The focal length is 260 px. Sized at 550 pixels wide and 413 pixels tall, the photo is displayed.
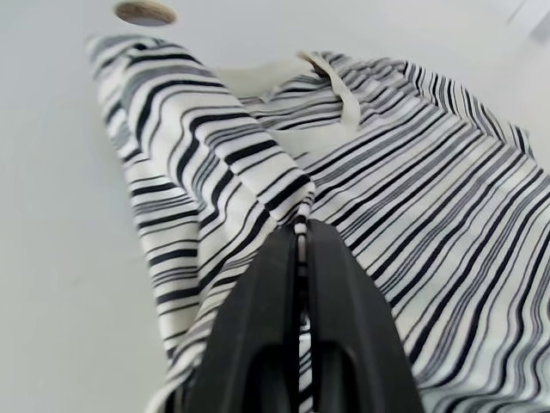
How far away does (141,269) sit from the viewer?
126 millimetres

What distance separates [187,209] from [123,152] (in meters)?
0.06

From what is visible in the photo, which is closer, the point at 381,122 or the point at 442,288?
the point at 442,288

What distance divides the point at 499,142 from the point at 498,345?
206mm

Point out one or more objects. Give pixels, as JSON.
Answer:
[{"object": "sleeve", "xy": [180, 129]}]

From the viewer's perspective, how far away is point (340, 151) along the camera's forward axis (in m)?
0.20

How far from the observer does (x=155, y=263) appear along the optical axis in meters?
0.12

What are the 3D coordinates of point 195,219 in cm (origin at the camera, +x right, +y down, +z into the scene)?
(-4.4, 0.0, 12.8)

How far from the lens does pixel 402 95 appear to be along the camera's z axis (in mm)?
259

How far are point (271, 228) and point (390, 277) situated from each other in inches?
3.41

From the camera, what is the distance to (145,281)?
0.407ft

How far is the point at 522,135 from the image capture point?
0.910ft

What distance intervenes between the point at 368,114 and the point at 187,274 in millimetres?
203

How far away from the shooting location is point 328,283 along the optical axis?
0.209 feet

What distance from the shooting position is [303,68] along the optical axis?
0.768ft

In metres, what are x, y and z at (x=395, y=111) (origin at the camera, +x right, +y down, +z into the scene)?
(0.103, -0.102, 0.245)

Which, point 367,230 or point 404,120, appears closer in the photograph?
point 367,230

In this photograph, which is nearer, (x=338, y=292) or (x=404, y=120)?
(x=338, y=292)
